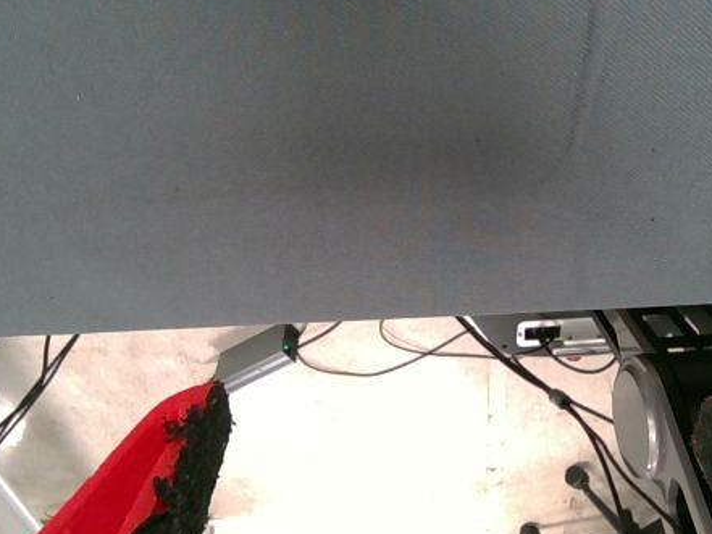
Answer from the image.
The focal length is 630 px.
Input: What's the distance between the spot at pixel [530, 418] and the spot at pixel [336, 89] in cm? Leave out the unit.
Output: 161.1
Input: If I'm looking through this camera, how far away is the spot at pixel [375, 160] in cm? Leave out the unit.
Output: 19.5
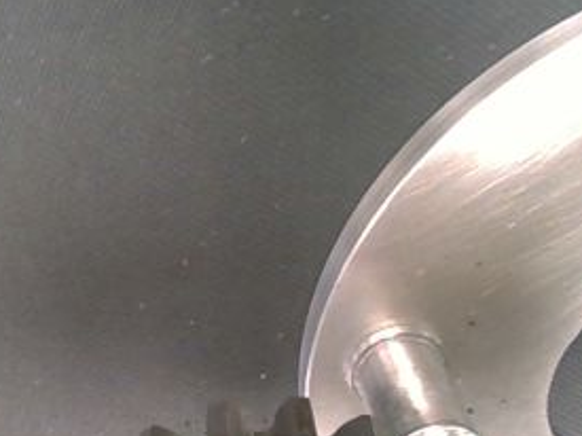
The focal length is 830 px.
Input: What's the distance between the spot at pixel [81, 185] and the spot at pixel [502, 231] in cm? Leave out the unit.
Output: 6.6
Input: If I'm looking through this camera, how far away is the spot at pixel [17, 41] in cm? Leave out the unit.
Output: 11.7
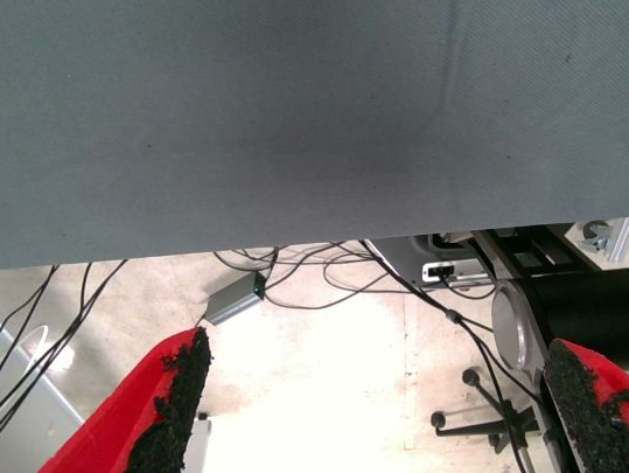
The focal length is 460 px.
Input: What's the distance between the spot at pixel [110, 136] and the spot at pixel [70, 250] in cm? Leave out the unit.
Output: 7.2
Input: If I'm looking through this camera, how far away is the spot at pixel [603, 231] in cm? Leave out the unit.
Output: 128.9
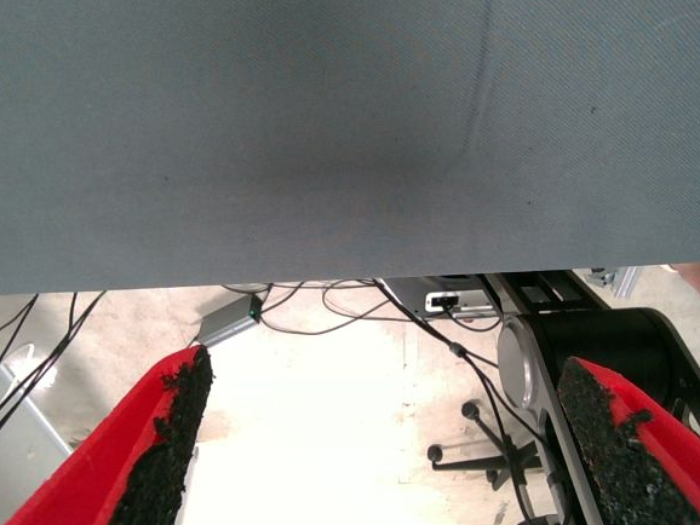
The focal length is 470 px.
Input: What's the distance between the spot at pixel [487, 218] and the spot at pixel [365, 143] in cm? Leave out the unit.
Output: 6.8
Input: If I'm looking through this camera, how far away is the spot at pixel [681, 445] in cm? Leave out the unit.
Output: 7.1
